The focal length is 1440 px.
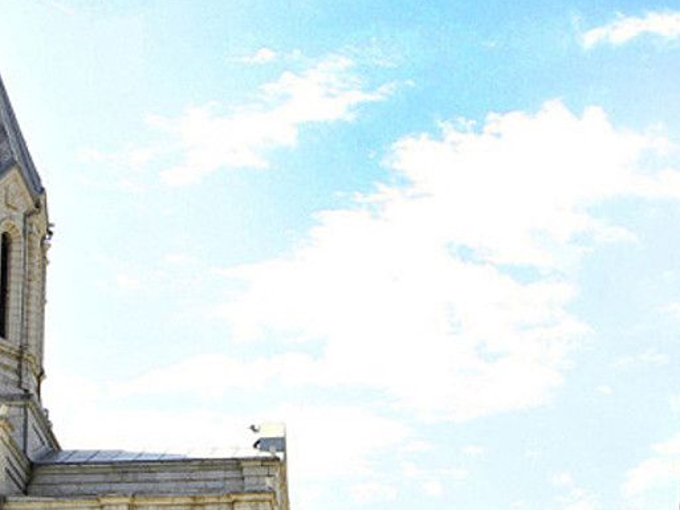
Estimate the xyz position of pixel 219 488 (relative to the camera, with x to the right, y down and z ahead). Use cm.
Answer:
(-214, 414, 2523)

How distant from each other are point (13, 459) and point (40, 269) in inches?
216

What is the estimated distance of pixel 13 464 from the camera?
943 inches

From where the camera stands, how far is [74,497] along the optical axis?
919 inches

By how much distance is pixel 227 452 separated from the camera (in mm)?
26008

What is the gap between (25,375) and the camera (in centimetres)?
2707

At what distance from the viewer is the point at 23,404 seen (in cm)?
2559

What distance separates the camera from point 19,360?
26947mm

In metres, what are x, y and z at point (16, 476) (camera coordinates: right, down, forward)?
(-5.54, 3.78, 24.11)

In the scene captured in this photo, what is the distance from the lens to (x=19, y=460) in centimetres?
2441

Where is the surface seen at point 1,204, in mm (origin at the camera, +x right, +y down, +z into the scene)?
(-6563, -983, 27634)

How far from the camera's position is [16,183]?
28040 millimetres

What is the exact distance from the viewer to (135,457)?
25958 millimetres
